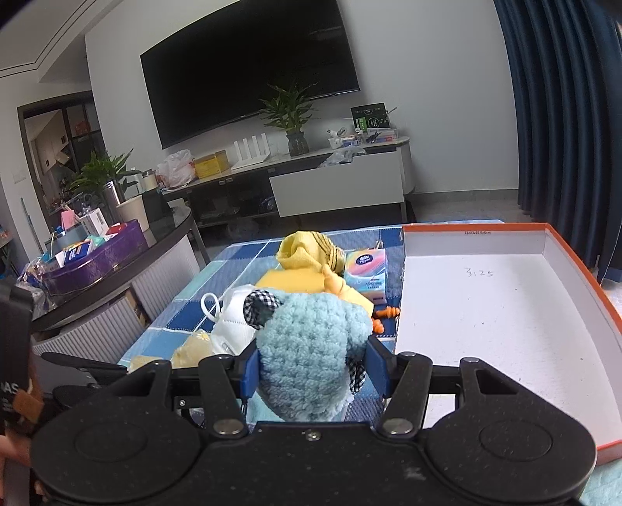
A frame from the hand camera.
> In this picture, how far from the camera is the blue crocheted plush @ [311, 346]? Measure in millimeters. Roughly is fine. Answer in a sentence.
It's 113 mm away.
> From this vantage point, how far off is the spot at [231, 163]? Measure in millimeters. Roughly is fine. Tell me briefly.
1742 mm from the camera.
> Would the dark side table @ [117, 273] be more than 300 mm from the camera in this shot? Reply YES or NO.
YES
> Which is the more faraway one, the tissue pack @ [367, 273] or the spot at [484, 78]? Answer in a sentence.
The spot at [484, 78] is farther.
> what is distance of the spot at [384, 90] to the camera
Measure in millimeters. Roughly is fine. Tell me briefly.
About 1348 mm from the camera.
